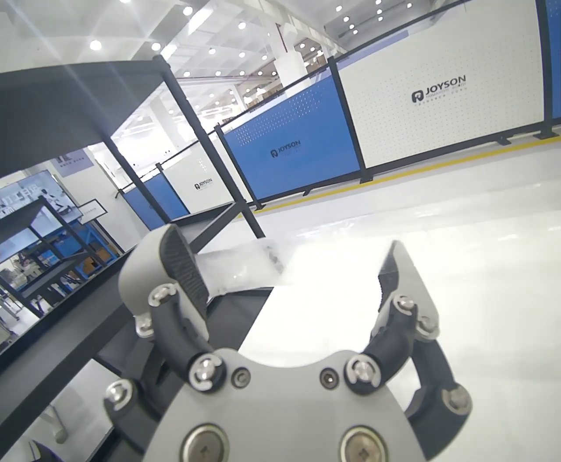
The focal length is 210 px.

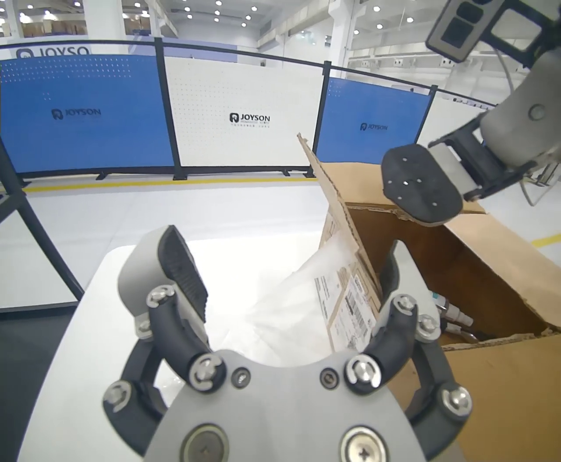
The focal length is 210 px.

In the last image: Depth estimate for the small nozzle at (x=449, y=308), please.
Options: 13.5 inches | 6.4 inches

13.5 inches

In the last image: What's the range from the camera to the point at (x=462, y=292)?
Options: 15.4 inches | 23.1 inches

15.4 inches

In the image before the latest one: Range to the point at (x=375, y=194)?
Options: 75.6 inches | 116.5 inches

75.6 inches

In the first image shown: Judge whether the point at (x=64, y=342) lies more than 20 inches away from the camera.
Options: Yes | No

No

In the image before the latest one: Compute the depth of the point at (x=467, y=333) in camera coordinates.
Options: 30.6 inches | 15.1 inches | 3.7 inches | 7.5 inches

7.5 inches

